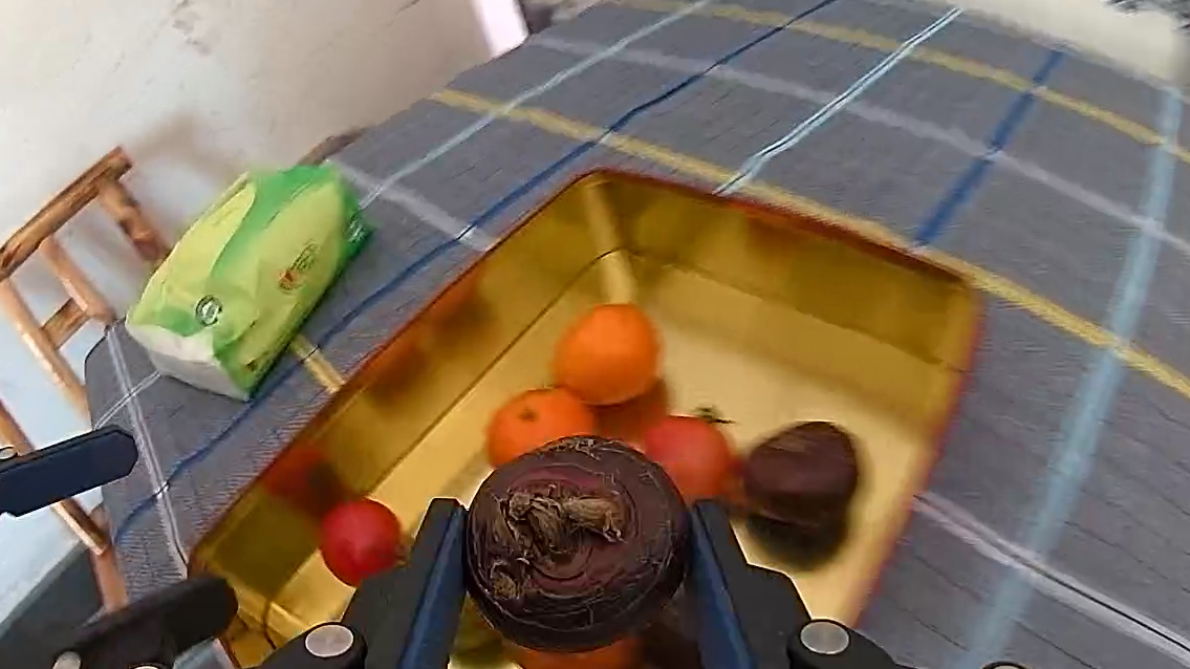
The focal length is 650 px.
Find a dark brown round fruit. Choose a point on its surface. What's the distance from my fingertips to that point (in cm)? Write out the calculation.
Where the fingertips would meet: at (579, 529), depth ~ 12.9 cm
Dark brown round fruit: at (580, 526), depth ~ 10.8 cm
Ahead = object depth - fingertip depth = 10.8 - 12.9 = -2.1 cm
Right of the fingertips ~ 0.0 cm
Down from the fingertips ~ -0.6 cm
Straight-line distance = sqrt(ahead**2 + right**2 + down**2) = sqrt((-2.1)**2 + 0.0**2 + (-0.6)**2) = 2.2 cm
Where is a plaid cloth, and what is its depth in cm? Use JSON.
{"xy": [1116, 432], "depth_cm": 17.9}
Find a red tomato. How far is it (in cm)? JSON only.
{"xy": [359, 531], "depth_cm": 20.6}
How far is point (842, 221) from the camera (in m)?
0.288
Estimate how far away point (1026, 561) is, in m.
0.164
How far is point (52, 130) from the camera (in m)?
0.658
